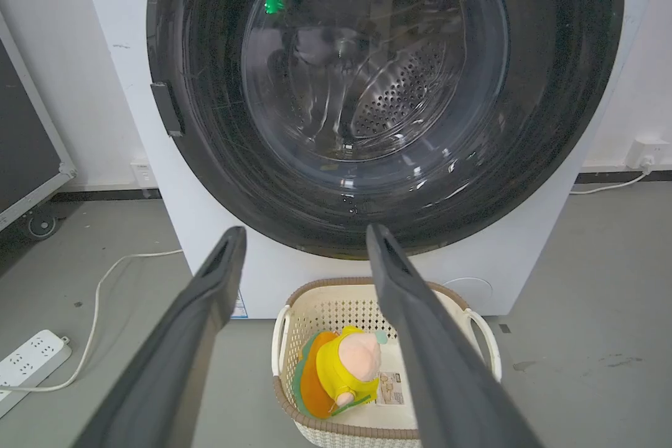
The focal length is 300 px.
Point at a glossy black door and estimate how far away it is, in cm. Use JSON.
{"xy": [211, 156], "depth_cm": 38.2}
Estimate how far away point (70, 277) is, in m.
0.835
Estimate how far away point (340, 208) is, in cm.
42.9
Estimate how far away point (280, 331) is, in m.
0.441
